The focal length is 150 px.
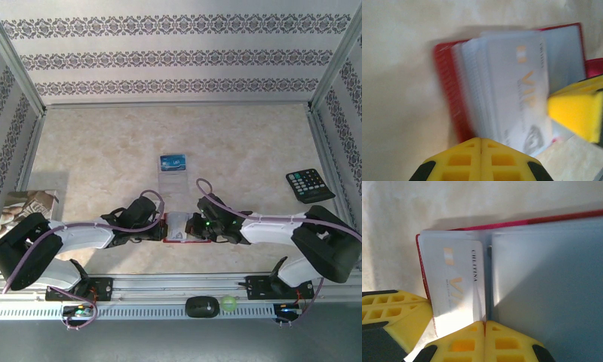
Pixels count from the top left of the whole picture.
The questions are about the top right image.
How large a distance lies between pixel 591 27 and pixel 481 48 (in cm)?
17.3

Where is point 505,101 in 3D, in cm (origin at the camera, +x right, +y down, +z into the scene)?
(1.7, 0.6, 9.6)

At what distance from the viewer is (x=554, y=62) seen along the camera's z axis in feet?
0.42

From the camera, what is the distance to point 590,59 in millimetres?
180

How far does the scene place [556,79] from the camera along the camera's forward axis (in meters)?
0.13

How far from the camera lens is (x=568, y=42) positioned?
0.14 meters

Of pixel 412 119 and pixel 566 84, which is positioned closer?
pixel 412 119

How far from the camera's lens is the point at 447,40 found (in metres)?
0.09

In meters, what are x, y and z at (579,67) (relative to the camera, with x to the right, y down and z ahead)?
(0.102, -0.025, 0.149)

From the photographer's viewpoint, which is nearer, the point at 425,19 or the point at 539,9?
the point at 425,19

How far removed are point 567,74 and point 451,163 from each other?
127 millimetres

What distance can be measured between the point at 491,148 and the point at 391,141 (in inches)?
2.03

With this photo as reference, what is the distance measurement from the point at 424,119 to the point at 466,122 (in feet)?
0.08

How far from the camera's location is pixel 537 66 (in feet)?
0.36

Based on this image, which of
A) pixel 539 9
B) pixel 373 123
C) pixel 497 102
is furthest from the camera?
pixel 539 9

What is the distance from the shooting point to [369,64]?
70 mm

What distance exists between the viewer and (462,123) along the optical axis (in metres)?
0.09
